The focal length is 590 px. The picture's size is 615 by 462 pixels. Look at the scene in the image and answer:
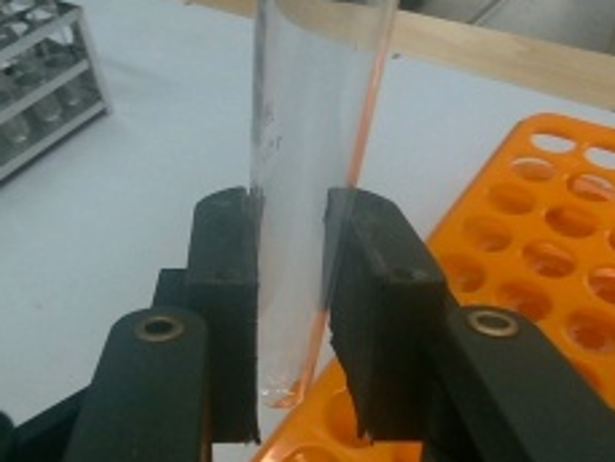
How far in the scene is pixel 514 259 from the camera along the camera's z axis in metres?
0.213

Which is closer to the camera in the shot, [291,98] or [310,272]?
[291,98]

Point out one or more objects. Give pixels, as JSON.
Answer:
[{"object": "clear glass test tube", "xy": [312, 124]}]

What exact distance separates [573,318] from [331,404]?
84 mm

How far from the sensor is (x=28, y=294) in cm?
27.3

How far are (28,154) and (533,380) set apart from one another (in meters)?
0.336

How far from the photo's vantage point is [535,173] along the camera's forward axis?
0.836 ft

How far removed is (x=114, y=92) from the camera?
39.9 centimetres

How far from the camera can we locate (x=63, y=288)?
27.5cm

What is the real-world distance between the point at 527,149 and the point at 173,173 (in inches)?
7.34

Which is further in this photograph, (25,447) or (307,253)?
(307,253)

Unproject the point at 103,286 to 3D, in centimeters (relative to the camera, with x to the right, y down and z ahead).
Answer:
(-9.9, 2.7, 27.5)

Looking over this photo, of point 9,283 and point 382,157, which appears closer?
point 9,283

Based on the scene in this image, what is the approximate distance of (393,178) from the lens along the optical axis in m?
0.321

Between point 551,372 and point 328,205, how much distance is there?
3.3cm

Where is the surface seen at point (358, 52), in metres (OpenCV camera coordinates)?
(0.005, -0.020, 0.065)

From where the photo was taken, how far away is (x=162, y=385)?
0.062 meters

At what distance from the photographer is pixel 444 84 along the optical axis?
38.5 cm
